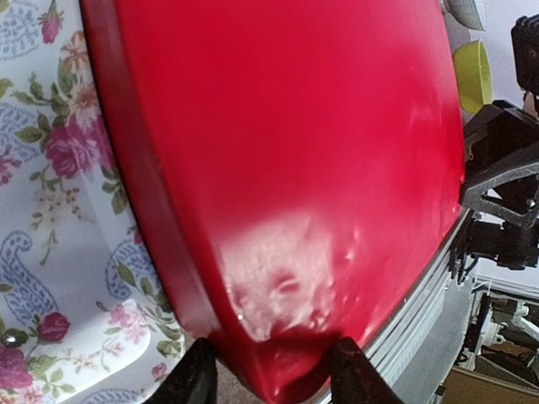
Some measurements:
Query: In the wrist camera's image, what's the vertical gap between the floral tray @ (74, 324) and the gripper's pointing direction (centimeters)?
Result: up: 0.2
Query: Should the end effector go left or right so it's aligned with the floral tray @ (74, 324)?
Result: left
